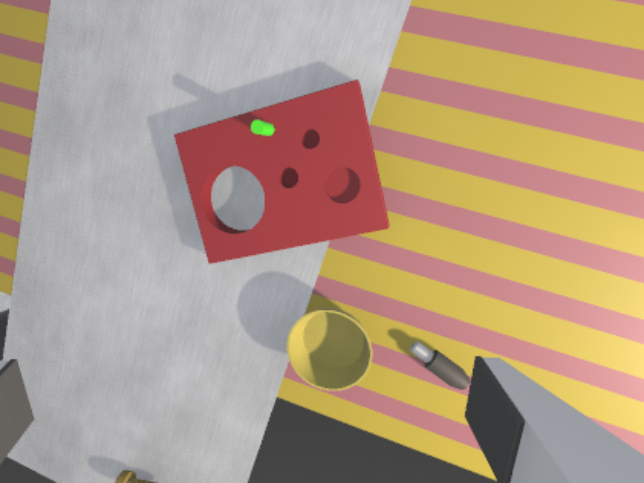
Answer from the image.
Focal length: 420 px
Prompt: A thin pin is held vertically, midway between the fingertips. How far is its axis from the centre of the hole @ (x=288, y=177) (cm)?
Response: 5.3 cm

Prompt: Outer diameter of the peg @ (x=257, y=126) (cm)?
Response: 0.8 cm

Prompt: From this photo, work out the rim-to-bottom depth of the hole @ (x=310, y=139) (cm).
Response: 0.9 cm

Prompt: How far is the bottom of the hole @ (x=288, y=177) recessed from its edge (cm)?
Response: 1.3 cm

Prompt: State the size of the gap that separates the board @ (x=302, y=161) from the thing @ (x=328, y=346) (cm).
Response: 4.2 cm

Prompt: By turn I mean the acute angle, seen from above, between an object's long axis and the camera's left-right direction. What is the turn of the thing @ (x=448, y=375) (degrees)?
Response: 35 deg

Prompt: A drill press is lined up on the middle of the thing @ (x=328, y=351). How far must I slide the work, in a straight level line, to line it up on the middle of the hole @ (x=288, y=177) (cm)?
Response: 11.1 cm

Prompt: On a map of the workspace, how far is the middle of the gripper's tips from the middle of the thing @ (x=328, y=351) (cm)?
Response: 7.0 cm

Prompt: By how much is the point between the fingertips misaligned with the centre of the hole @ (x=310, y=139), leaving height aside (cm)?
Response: 6.6 cm

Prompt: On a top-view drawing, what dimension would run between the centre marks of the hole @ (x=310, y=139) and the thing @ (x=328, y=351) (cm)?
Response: 13.2 cm

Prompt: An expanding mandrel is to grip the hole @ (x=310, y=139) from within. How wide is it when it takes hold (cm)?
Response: 1.2 cm

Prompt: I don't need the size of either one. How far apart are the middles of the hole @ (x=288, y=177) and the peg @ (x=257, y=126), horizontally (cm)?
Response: 3.2 cm

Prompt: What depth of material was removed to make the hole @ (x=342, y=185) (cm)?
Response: 0.4 cm

